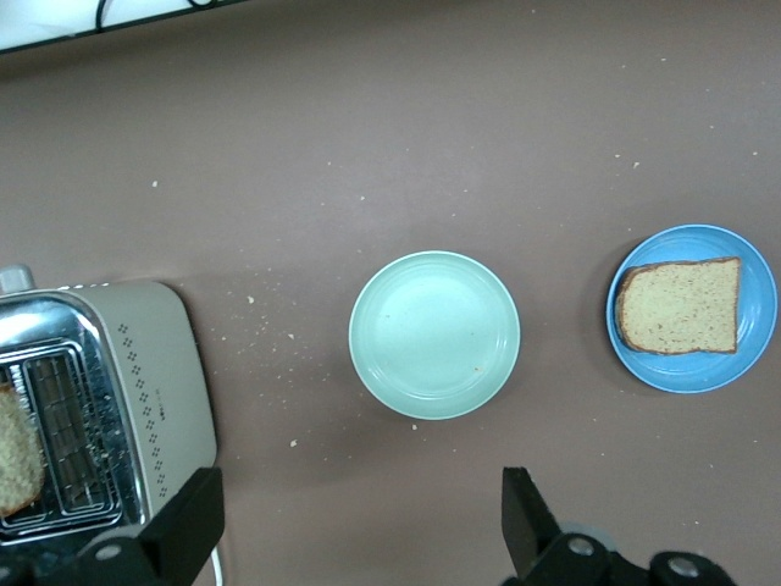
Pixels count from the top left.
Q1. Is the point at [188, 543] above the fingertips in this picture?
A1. No.

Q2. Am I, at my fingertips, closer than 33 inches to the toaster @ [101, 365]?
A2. Yes.

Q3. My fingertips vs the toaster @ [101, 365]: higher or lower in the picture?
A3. Lower.

